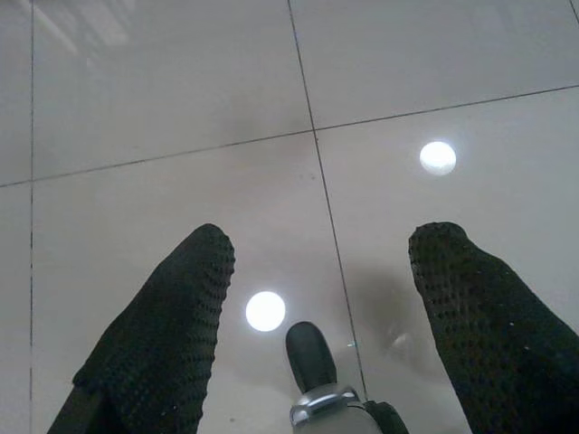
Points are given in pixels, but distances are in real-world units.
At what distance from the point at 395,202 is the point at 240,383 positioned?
16.69 inches

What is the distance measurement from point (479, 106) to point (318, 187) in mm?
364

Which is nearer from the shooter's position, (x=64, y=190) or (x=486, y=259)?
(x=486, y=259)

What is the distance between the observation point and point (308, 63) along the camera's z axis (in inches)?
28.99

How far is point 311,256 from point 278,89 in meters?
0.334

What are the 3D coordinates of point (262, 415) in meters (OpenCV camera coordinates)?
(-0.049, 0.333, 0.610)

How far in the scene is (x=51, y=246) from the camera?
0.686m

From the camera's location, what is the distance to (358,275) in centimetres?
65.2

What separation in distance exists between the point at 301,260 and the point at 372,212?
0.519ft

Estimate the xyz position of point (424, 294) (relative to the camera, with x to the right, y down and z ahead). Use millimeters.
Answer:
(34, 20, 93)

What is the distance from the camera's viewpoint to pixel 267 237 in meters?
0.667

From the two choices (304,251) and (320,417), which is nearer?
(320,417)

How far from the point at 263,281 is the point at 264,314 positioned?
5.7 centimetres

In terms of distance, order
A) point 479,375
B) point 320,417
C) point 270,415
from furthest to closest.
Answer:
point 270,415
point 320,417
point 479,375

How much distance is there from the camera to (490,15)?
78.0 centimetres

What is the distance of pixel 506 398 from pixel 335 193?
24.56 inches

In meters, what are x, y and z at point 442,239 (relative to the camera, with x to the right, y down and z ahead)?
(0.035, 0.005, 0.083)

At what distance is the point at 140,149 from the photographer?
2.329 feet

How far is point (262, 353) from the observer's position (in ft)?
2.086

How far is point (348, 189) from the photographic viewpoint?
0.676 meters

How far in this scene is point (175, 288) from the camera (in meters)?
0.072

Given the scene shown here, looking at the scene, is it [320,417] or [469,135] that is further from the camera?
[469,135]

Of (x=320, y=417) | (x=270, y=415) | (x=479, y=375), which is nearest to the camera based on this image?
(x=479, y=375)
